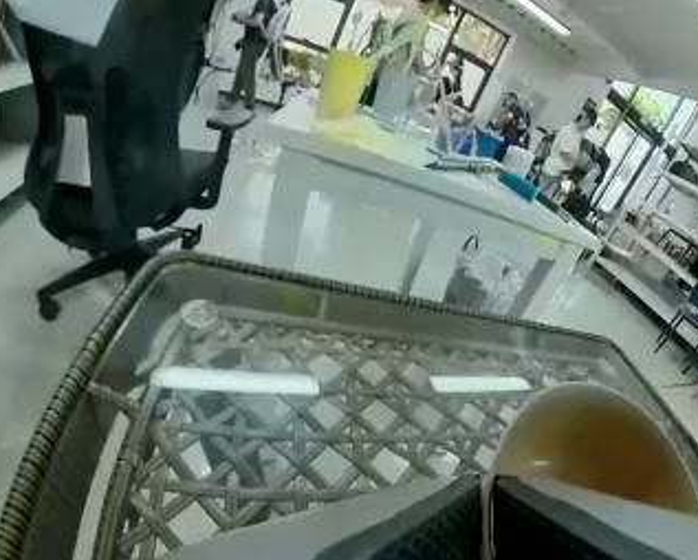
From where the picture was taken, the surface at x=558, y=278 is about 56.6 cm away.
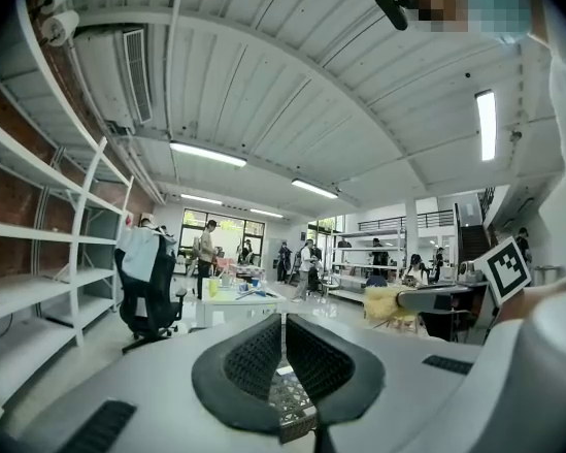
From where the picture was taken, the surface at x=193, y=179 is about 382.3 cm away.
